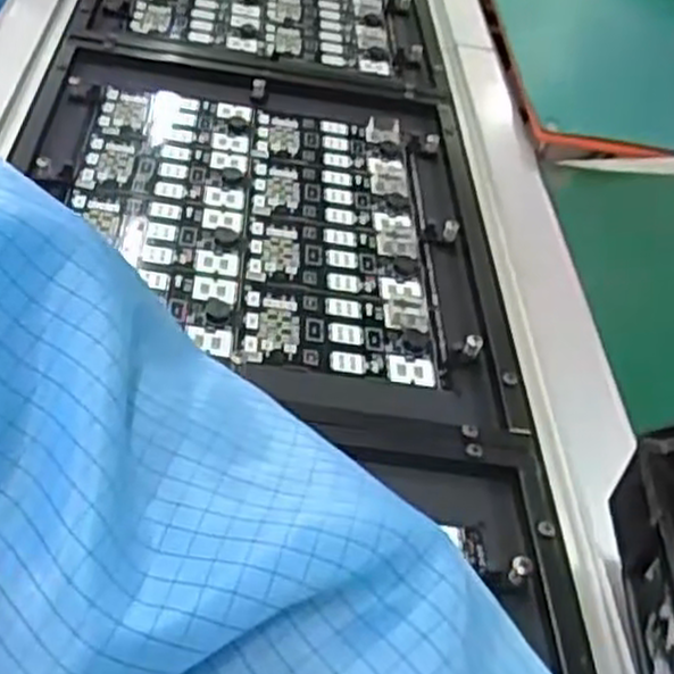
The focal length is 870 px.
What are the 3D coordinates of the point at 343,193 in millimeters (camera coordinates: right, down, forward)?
(4, -88, 529)

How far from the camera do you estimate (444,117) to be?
2.018ft

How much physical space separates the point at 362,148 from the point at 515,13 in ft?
1.260

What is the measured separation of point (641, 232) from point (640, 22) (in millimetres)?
385

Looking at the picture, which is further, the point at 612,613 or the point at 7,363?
the point at 612,613

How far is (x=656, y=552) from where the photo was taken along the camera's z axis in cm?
31.3

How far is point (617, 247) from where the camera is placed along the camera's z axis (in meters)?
0.571

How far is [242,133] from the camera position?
1.814 feet

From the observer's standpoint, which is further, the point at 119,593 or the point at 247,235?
the point at 247,235

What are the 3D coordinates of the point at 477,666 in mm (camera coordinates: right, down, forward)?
(25, 58, 166)

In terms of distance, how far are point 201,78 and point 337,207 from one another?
15.2 centimetres

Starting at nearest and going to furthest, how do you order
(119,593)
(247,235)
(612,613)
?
(119,593)
(612,613)
(247,235)

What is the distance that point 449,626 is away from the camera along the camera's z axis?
165 millimetres

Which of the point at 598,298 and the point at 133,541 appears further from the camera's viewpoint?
the point at 598,298

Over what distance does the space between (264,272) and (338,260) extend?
1.77 inches

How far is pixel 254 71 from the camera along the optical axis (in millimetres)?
602

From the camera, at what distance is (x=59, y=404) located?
0.156 meters

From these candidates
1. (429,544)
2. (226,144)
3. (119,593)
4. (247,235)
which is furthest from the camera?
(226,144)

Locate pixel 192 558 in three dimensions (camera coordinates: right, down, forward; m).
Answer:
(-0.025, 0.038, 0.153)

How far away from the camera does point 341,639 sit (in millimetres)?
161

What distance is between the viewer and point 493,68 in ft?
2.255

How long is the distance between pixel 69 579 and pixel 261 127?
1.500 ft

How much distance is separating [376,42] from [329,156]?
180 millimetres
